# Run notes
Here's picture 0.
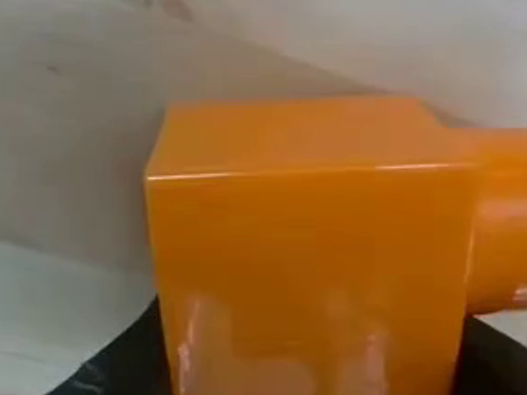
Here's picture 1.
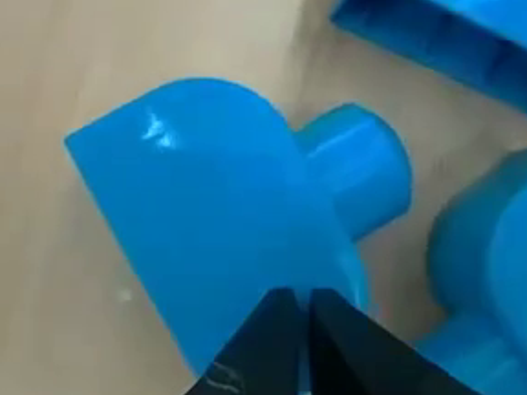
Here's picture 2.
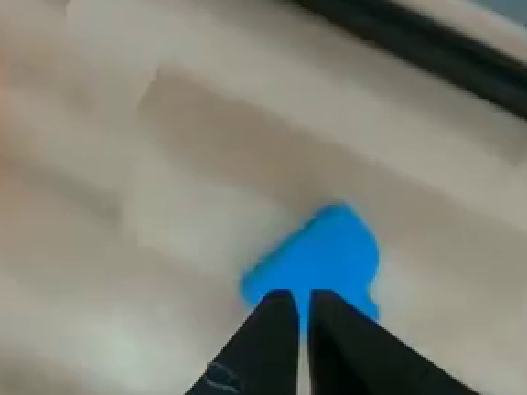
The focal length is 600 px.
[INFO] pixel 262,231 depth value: 30 cm
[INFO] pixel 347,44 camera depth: 31 cm
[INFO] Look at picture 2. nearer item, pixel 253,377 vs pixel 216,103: pixel 253,377
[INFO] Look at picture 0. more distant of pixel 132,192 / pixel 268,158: pixel 132,192
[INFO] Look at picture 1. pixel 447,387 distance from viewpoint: 7 cm
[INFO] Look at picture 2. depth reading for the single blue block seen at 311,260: 27 cm
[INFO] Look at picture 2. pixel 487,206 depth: 31 cm
